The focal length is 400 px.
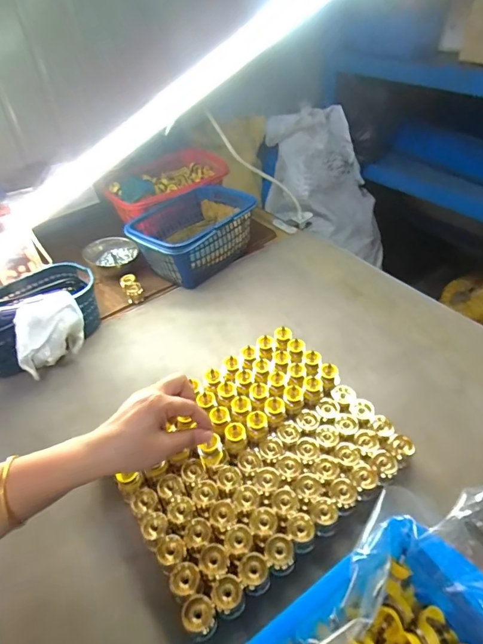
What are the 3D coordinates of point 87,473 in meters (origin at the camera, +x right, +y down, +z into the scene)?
(-0.139, 0.137, 0.356)

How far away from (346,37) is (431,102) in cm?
30.0

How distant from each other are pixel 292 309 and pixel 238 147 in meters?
0.711

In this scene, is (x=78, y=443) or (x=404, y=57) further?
(x=404, y=57)

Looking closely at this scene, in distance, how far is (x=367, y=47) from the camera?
3.674 ft

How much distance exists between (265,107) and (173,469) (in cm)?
114.6

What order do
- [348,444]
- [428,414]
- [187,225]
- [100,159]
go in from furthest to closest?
[187,225], [100,159], [428,414], [348,444]

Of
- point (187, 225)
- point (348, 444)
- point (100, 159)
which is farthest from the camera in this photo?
point (187, 225)

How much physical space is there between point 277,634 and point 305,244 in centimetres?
70.0

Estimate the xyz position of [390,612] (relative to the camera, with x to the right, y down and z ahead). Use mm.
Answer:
(122, 238, 324)

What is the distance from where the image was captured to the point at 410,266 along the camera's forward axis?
5.534 feet

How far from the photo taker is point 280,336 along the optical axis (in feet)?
2.012

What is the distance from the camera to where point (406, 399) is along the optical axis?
0.566 m

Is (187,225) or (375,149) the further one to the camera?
(375,149)

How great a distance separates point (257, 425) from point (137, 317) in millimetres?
341

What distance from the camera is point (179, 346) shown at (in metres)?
0.667

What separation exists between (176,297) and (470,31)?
0.998 meters

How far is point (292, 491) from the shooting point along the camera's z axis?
0.454m

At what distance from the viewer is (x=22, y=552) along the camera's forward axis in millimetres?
426

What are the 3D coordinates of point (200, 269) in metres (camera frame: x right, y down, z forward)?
(-0.078, -0.100, 0.757)

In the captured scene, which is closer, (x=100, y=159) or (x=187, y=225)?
(x=100, y=159)

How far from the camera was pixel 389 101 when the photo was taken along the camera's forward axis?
1115 millimetres

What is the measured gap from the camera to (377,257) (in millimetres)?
1292
